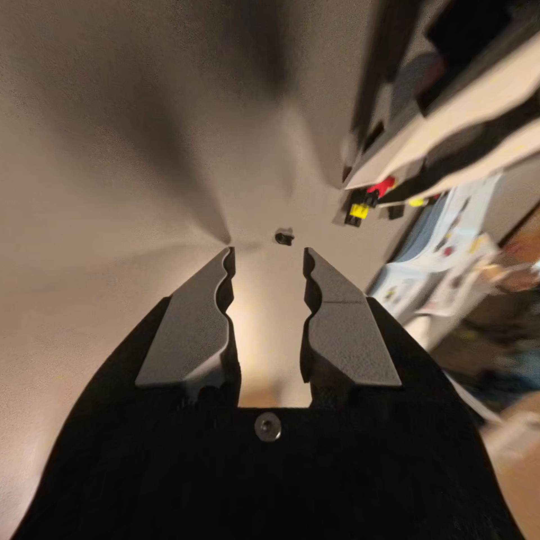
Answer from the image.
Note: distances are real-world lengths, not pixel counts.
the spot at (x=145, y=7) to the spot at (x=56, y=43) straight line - 3.5 centimeters
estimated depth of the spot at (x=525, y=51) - 8.3 centimeters
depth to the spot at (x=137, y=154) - 10.8 centimeters
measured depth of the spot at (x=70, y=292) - 12.8 centimeters
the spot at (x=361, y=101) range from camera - 14.1 centimeters
